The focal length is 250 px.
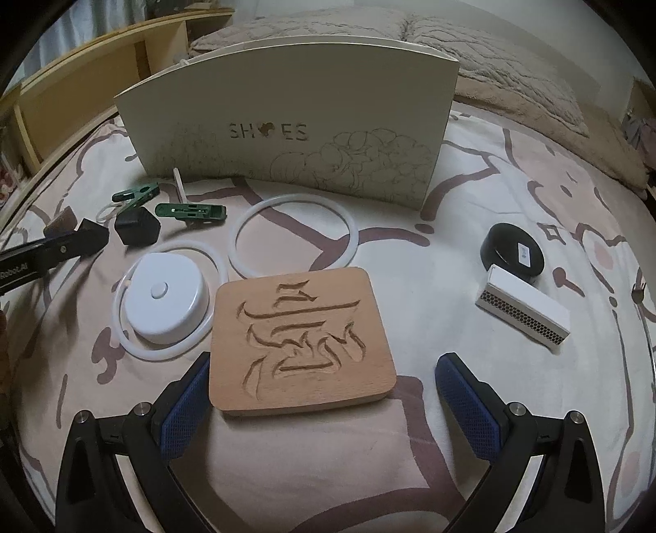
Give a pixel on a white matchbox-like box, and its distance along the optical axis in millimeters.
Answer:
[523, 313], 110 millimeters

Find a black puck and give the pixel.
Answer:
(513, 250)

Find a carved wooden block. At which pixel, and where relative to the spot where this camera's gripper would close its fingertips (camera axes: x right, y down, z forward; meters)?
[301, 339], offset (-0.012, -0.013, -0.030)

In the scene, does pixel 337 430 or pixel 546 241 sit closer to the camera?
pixel 337 430

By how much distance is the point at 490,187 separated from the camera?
0.19 metres

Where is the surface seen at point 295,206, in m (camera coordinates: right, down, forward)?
(-0.024, -0.053, 0.171)

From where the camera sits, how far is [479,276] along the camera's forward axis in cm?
13.9

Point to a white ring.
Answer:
(293, 238)

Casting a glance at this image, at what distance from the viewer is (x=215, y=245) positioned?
0.486ft

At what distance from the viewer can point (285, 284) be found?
0.11 m

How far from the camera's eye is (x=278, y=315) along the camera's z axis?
0.348 feet

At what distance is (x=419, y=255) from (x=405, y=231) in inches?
0.83

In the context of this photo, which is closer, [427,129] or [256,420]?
[256,420]

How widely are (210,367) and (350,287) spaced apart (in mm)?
70

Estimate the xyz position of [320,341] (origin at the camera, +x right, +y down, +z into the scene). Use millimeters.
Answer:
(-4, 24, 99)

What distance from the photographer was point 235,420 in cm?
9.0

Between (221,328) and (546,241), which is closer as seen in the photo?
(221,328)

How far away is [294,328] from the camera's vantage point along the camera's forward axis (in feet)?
0.34

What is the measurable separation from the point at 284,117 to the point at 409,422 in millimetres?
186

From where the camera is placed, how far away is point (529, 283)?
4.96 inches

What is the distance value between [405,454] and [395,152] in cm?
16.5
